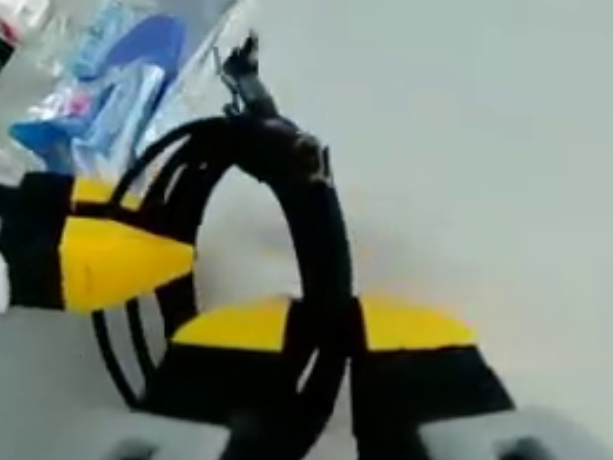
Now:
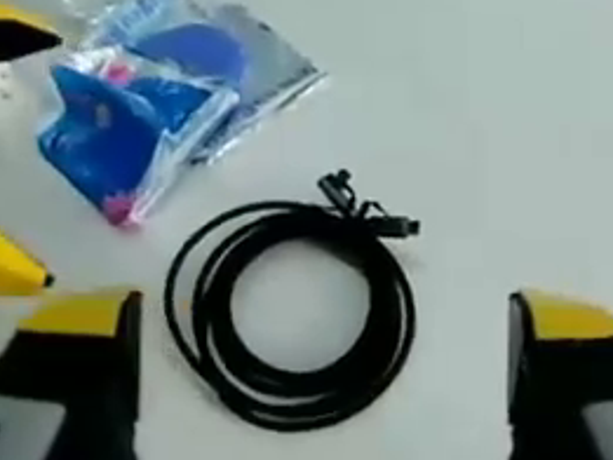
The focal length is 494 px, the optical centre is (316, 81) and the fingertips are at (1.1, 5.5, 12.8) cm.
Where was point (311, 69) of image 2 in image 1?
[229, 3]
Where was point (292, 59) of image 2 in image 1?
[218, 4]
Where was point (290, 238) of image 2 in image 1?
[223, 172]
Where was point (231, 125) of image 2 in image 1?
[162, 102]
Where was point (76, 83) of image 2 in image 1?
[35, 133]
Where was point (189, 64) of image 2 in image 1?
[129, 63]
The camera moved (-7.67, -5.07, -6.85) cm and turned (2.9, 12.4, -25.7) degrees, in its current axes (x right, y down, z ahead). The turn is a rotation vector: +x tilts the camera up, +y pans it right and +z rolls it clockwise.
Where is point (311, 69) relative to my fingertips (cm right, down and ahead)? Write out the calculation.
Match in image 1: (229, 3)
Lens distortion: small
Corrected for the turn = (229, 3) rotated by (-2.9, -12.4, 25.7) degrees = (158, -32)
Disparity in x = 158 - 311 = -153 px
Pixels from centre = 158 - 316 = -158 px
Depth = (focal length * move right - pixels from centre * move ahead) / disparity = (494 * (-7.67) - (-158) * (-6.85)) / (-153) = (-3788.98 - 1082.3) / (-153) = -4871.28 / (-153) = 31.8 cm
Right of the camera = (x - centre x) * depth / focal length = (311 - 316) * 31.8 / 494 = -0.3 cm
Down from the camera = (y - centre y) * depth / focal length = (69 - 81) * 31.8 / 494 = -0.8 cm
From the fingertips = (right, down, depth) - fingertips = (-0.3, -0.8, 31.8) - (1.1, 5.5, 12.8) = (-1.4, -6.3, 19.0) cm
Would the fingertips close on that exact spot? no
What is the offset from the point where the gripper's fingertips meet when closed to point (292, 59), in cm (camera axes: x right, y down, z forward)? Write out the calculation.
Match in image 1: (218, 4)
Lens distortion: small
Corrected for the turn = (218, 4) rotated by (-2.9, -12.4, 25.7) degrees = (146, -36)
Disparity in x = 146 - 292 = -146 px
Pixels from centre = 146 - 316 = -170 px
Depth = (focal length * move right - pixels from centre * move ahead) / disparity = (494 * (-7.67) - (-170) * (-6.85)) / (-146) = (-3788.98 - 1164.5) / (-146) = -4953.48 / (-146) = 33.9 cm
Right of the camera = (x - centre x) * depth / focal length = (292 - 316) * 33.9 / 494 = -1.6 cm
Down from the camera = (y - centre y) * depth / focal length = (59 - 81) * 33.9 / 494 = -1.5 cm
From the fingertips = (right, down, depth) - fingertips = (-1.6, -1.5, 33.9) - (1.1, 5.5, 12.8) = (-2.7, -7.0, 21.1) cm
Would the fingertips close on that exact spot? no
